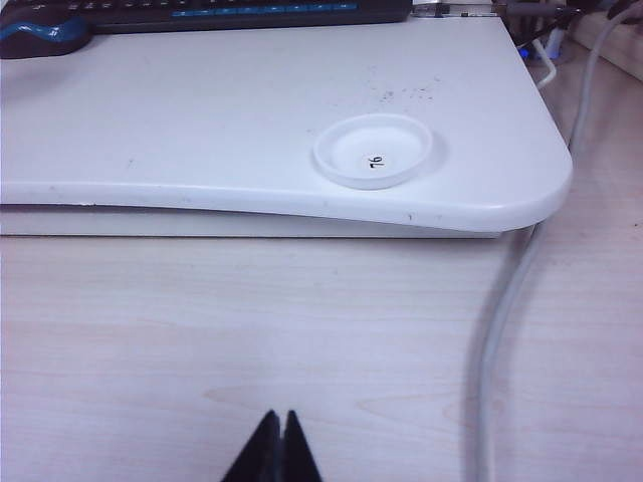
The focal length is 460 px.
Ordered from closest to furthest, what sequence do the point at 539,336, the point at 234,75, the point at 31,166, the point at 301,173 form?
the point at 539,336
the point at 301,173
the point at 31,166
the point at 234,75

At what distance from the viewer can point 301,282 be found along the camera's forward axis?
0.28m

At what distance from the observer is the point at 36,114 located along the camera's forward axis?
0.36 meters

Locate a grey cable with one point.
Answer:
(495, 332)

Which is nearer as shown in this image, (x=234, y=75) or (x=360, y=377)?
(x=360, y=377)

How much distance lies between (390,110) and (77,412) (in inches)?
9.94

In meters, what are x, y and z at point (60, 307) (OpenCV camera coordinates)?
(-0.163, 0.042, 0.282)

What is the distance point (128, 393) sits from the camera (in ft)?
0.77

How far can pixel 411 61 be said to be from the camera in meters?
0.36

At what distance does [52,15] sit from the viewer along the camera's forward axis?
42.7 cm

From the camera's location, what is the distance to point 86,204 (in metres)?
0.28

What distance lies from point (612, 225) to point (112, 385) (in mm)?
310

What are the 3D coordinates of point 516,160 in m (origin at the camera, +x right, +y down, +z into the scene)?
(0.104, -0.044, 0.253)

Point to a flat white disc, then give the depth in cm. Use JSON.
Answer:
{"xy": [372, 151], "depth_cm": 26.9}

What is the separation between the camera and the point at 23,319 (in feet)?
0.91

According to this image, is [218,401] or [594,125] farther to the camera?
[594,125]

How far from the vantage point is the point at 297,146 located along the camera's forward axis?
0.934 ft

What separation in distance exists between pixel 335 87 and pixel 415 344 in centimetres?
20.0

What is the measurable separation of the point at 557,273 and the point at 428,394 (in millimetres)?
111
